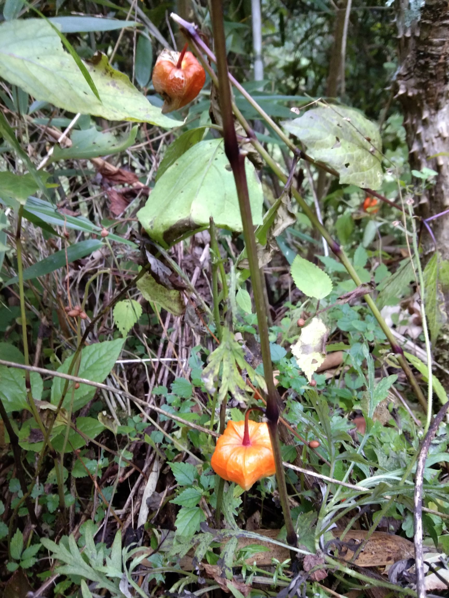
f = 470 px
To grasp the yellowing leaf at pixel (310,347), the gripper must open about 24mm.
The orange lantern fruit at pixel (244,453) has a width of 46mm.
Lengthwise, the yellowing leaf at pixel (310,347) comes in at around 47mm.
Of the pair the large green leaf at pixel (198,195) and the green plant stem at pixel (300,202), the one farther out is the green plant stem.
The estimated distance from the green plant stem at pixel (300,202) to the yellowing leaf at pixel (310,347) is 115mm.
